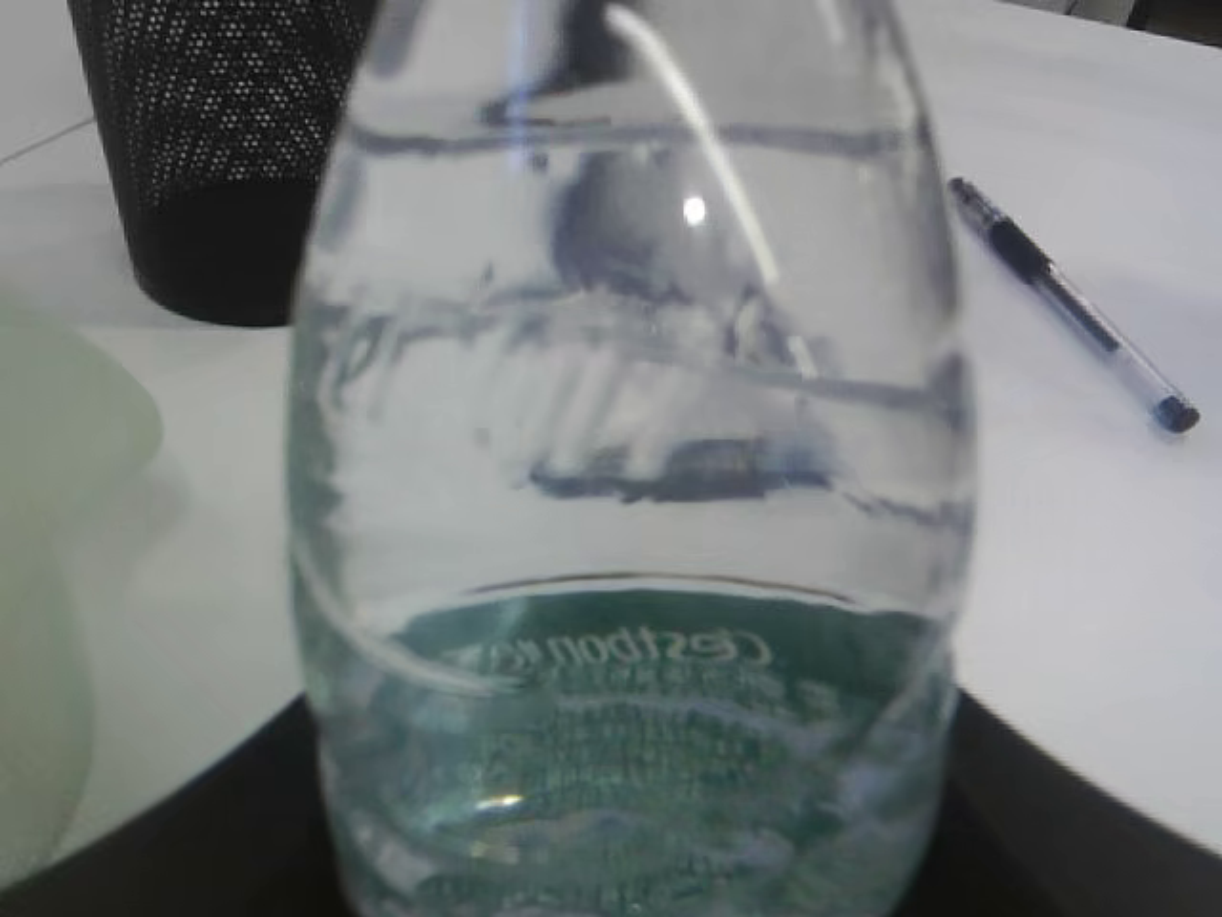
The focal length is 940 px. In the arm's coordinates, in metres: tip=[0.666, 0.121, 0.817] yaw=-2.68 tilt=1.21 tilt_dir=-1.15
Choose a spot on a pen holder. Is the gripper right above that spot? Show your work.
Pen holder: pixel (218, 94)
Going straight down, the gripper lands at: (578, 884)
Gap right in the image ≈ -0.099 m
Gap up in the image ≈ 0.151 m
Image right, in the arm's axes = (cos(yaw), sin(yaw)) = (cos(-2.68), sin(-2.68)) = (-0.895, -0.445)
Image up, in the arm's axes = (-sin(yaw), cos(yaw)) = (0.445, -0.895)
Move = gap right · image right + gap up · image up = -0.099 · (-0.895, -0.445) + 0.151 · (0.445, -0.895) = (0.156, -0.091) m
Goal = tip + move = (0.666, 0.121) + (0.156, -0.091) = (0.822, 0.030) m
Length of the move = √(0.156² + (-0.091)²) = 0.181 m
Lined up (within 0.02 m)? 0.181 ≥ 0.02, so no
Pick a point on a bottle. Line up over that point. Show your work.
Bottle: pixel (631, 400)
Going straight down, the gripper lands at: (578, 884)
Gap right in the image ≈ 0.010 m
Gap up in the image ≈ 0.138 m
Image right, in the arm's axes = (cos(yaw), sin(yaw)) = (cos(-2.68), sin(-2.68)) = (-0.895, -0.445)
Image up, in the arm's axes = (-sin(yaw), cos(yaw)) = (0.445, -0.895)
Move = gap right · image right + gap up · image up = 0.010 · (-0.895, -0.445) + 0.138 · (0.445, -0.895) = (0.052, -0.128) m
Goal = tip + move = (0.666, 0.121) + (0.052, -0.128) = (0.718, -0.007) m
Length of the move = √(0.052² + (-0.128)²) = 0.138 m
Lined up to begin with (within 0.02 m)? 0.138 ≥ 0.02, so no
